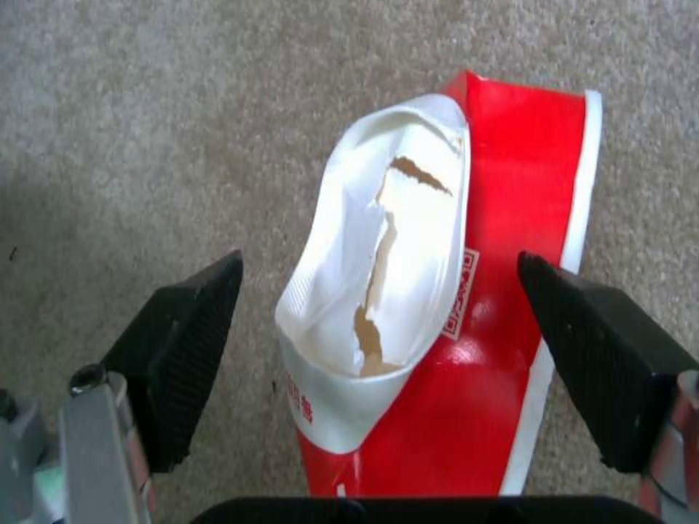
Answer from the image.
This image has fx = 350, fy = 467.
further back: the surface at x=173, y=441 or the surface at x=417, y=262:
the surface at x=417, y=262
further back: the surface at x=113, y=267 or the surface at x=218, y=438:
the surface at x=113, y=267
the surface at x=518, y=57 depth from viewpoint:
175 millimetres
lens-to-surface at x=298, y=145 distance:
189 millimetres
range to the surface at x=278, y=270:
177 millimetres
